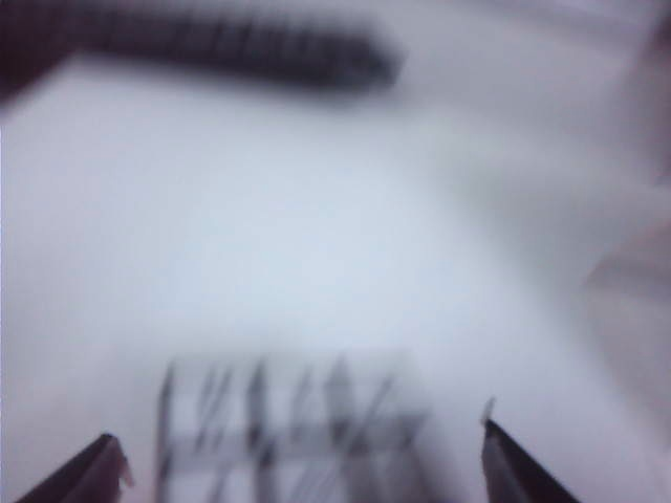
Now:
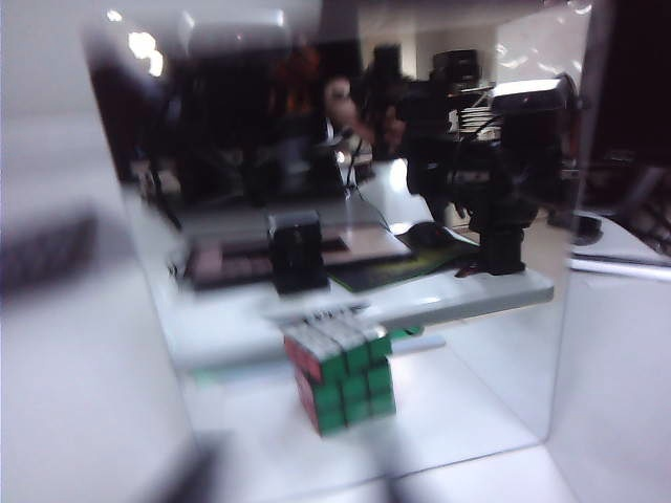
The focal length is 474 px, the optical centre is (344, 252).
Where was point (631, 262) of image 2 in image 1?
out of view
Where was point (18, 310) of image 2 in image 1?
[316, 115]
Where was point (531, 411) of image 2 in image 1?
out of view
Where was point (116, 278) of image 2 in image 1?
[414, 122]
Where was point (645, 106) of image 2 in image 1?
out of view
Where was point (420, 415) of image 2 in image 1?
out of view
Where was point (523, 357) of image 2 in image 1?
out of view
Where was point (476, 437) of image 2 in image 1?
out of view
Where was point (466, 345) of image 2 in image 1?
out of view
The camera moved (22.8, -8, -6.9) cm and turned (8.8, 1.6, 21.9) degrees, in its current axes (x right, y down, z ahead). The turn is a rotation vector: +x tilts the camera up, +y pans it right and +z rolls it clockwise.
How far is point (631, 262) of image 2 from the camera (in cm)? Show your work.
Match in image 1: out of view, so can't triangulate
Depth by eye ≈ 43.7 cm
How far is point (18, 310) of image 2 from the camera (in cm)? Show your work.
Match in image 1: (316, 115)
Lens distortion: small
With the camera's turn undone = (316, 115) rotated by (-8.8, -1.6, -21.9) degrees = (270, 211)
Shift in x = 270 - 18 = 252 px
Pixels from centre = 270 - 344 = -74 px
Depth = (focal length × move right - pixels from centre × move ahead) / shift = (474 × 22.8 - (-74) × (-6.9)) / 252 = (10807.2 - 510.6) / 252 = 10296.6 / 252 = 40.9 cm
